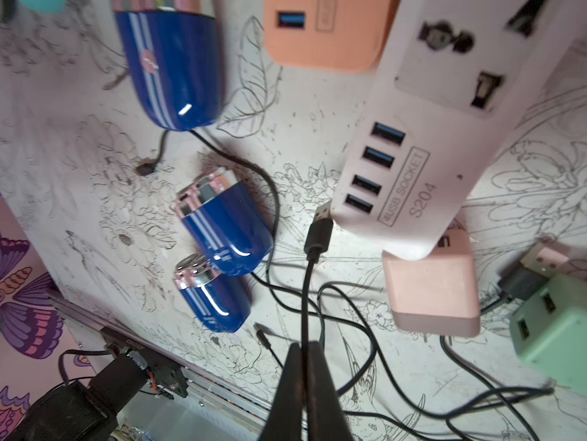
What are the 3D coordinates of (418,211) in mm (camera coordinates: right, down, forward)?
(54, -4, 103)

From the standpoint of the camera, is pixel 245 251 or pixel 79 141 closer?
pixel 245 251

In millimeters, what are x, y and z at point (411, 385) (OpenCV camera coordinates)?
(91, 117, 188)

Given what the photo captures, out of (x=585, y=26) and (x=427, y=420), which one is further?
(x=427, y=420)

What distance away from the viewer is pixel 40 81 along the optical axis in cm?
24.7

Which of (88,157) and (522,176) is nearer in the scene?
(522,176)

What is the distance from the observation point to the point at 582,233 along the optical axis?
4.10 inches

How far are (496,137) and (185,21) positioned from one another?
14.5 cm

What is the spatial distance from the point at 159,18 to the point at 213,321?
0.196 meters

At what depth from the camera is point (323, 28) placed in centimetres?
9.2

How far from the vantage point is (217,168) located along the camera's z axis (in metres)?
0.163

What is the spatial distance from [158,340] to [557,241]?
1.517 feet

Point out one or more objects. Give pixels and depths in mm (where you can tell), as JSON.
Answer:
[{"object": "white power strip", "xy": [434, 153], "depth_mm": 91}, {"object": "black cable", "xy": [305, 298]}, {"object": "pink charger", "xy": [434, 294], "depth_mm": 120}]

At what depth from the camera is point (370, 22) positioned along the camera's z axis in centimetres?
8.5

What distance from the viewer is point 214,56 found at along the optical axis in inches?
5.40

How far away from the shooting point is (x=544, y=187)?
0.103 metres

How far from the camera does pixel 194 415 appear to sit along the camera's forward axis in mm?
443

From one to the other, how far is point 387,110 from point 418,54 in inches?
0.74
